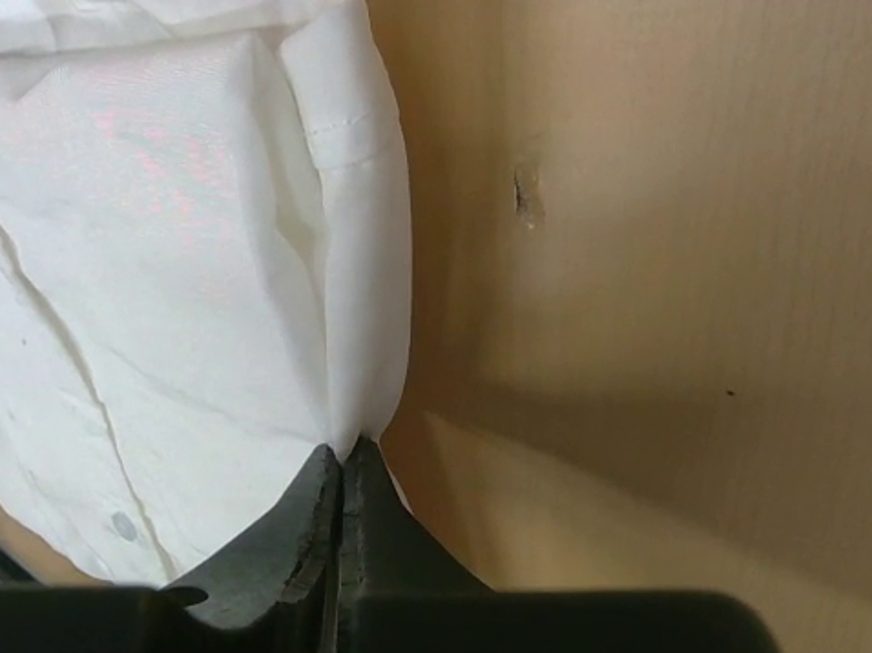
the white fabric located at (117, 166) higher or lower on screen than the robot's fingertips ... higher
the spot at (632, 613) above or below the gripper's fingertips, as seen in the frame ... below
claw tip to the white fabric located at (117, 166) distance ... 0.080 metres
